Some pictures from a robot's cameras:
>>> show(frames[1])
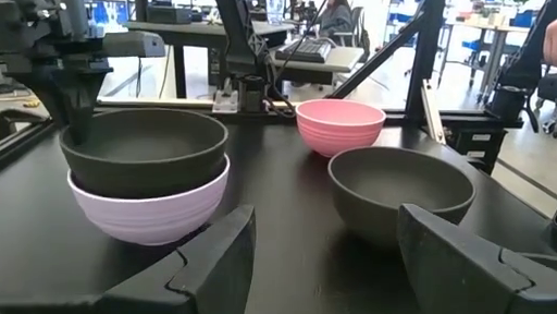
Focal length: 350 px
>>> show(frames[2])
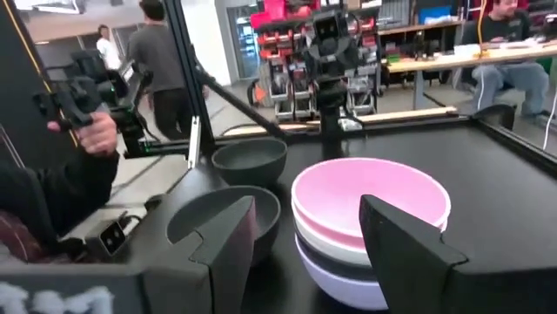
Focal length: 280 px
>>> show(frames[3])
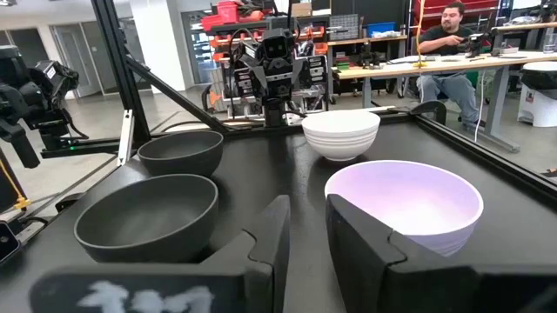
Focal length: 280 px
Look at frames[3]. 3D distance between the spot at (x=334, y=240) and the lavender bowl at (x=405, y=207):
28.0 cm
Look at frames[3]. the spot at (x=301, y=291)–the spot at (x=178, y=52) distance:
542.8 cm
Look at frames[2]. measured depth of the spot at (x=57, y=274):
3.5 cm
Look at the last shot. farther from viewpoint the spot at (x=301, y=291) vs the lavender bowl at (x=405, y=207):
the lavender bowl at (x=405, y=207)
